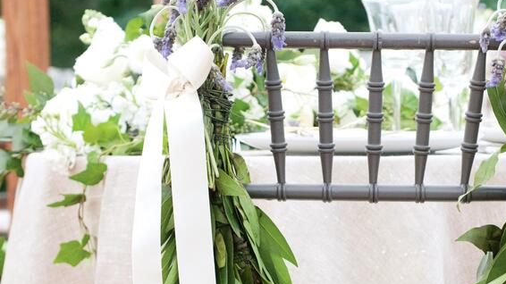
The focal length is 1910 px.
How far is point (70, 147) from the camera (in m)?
2.68
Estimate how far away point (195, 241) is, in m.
2.15
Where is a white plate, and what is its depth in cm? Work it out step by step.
Position in the image: (354, 140)
Edges: (239, 140), (462, 140)
Apparent size = 462 - 239 = 223 px
Actual size ≈ 30.7 cm
Depth = focal length × actual size / apparent size = 1910 × 30.7 / 223 = 262.9 cm
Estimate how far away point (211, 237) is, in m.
2.16
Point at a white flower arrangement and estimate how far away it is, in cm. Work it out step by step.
Position in the image: (96, 94)
Edges: (64, 165), (124, 34)
Apparent size = √((124 - 64)² + (165 - 34)²) = 144 px
Actual size ≈ 20.7 cm
Depth = focal length × actual size / apparent size = 1910 × 20.7 / 144 = 274.6 cm
